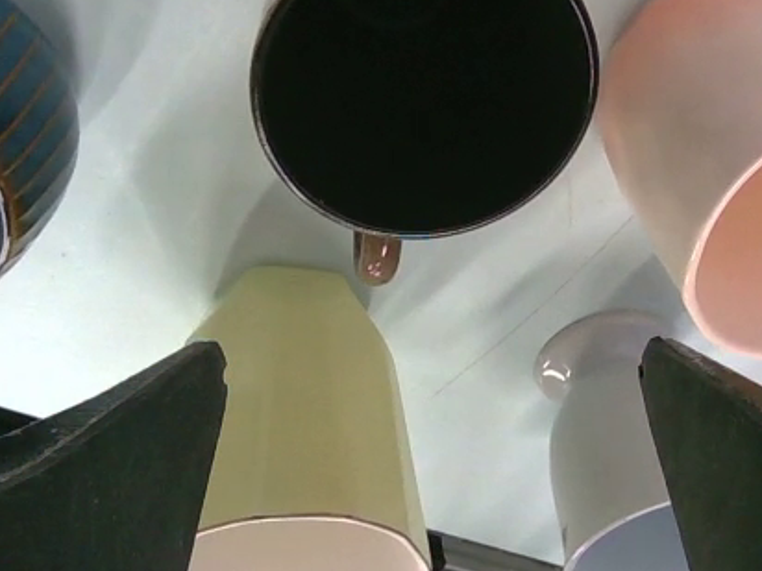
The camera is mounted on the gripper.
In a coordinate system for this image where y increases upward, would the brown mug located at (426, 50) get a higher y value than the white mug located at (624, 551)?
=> yes
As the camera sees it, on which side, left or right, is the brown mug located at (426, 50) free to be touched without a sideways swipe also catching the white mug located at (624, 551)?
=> left
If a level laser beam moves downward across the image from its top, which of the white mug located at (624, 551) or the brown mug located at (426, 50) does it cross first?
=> the brown mug
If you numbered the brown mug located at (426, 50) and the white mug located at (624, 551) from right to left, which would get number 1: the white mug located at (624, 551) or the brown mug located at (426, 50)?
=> the white mug
